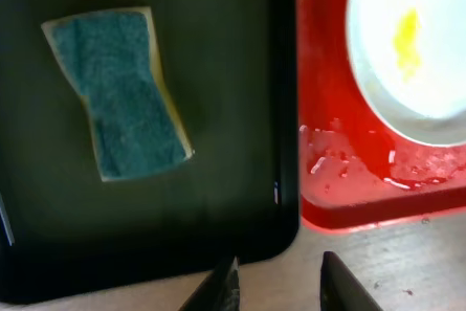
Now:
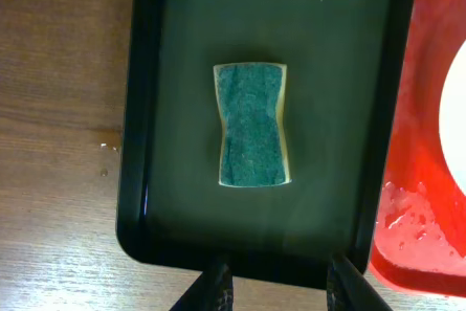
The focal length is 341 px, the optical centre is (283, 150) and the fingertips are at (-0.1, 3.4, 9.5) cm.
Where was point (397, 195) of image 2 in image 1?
[313, 137]
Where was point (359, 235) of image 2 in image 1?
[284, 190]
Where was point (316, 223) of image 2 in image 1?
[236, 190]
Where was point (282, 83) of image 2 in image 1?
[149, 34]
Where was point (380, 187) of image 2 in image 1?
[297, 136]
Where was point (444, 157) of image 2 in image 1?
[357, 85]
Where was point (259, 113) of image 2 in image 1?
[129, 80]
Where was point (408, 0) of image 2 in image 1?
out of view
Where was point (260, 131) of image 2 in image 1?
[138, 103]
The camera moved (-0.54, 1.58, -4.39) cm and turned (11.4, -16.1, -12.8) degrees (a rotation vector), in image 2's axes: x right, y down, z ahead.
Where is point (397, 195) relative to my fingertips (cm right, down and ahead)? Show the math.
Match in image 1: (313, 137)
Lens distortion: small
Without the rotation = (313, 137) rotated by (-11.4, 16.1, 12.8) degrees = (410, 226)
Shift in y = 226 - 195 = 31 px
Pixels from centre = 226 - 150 = 76 px
Depth = (focal length * move down - pixels from centre * move ahead) / shift = (341 * 1.58 - 76 * (-4.39)) / 31 = (538.78 - (-333.64)) / 31 = 872.42 / 31 = 28.1 cm
Right of the camera = (x - centre x) * depth / focal length = (397 - 283) * 28.1 / 341 = 9.4 cm
Down from the camera = (y - centre y) * depth / focal length = (195 - 150) * 28.1 / 341 = 3.7 cm
From the fingertips = (right, down, depth) - fingertips = (9.4, 3.7, 28.1) - (-0.1, 3.4, 9.5) = (9.5, 0.3, 18.6) cm
If I closed now, would that point be between the fingertips? no
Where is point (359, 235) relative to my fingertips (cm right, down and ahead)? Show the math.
Match in image 1: (284, 190)
Lens distortion: small
Without the rotation = (284, 190) rotated by (-11.4, 16.1, 12.8) degrees = (366, 275)
Shift in y = 275 - 235 = 40 px
Pixels from centre = 275 - 150 = 125 px
Depth = (focal length * move down - pixels from centre * move ahead) / shift = (341 * 1.58 - 125 * (-4.39)) / 40 = (538.78 - (-548.75)) / 40 = 1087.53 / 40 = 27.2 cm
Right of the camera = (x - centre x) * depth / focal length = (359 - 283) * 27.2 / 341 = 6.1 cm
Down from the camera = (y - centre y) * depth / focal length = (235 - 150) * 27.2 / 341 = 6.8 cm
From the fingertips = (right, down, depth) - fingertips = (6.1, 6.8, 27.2) - (-0.1, 3.4, 9.5) = (6.2, 3.4, 17.7) cm
If I closed now, would that point be between the fingertips? no
